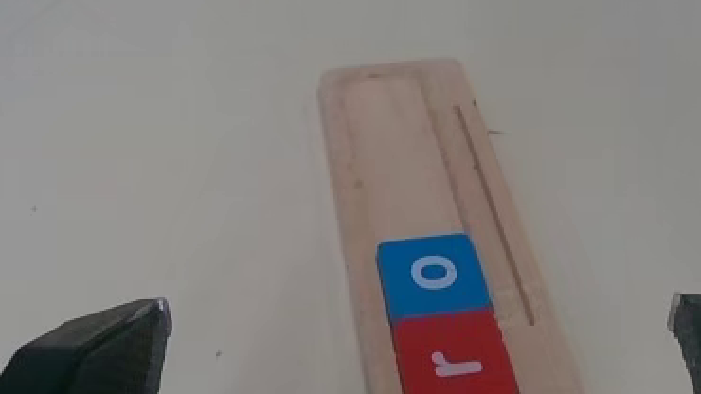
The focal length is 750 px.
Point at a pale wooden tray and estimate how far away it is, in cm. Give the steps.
Location: (417, 173)
Edge pixels: (347, 266), (523, 234)
Span in pixels = sqrt((523 - 347)^2 + (266 - 234)^2) = 179 px
True span: about 5.9 cm
Distance = focal length * true span / span in pixels = 750 * 5.9 / 179 = 24.7 cm
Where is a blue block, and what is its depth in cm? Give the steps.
Location: (429, 273)
Edge pixels: (382, 282), (479, 269)
Span in pixels = sqrt((479 - 382)^2 + (282 - 269)^2) = 98 px
True span: about 3.1 cm
Distance = focal length * true span / span in pixels = 750 * 3.1 / 98 = 23.7 cm
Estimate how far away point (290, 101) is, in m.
0.296
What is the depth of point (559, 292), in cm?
23.4
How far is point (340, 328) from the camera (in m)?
0.227
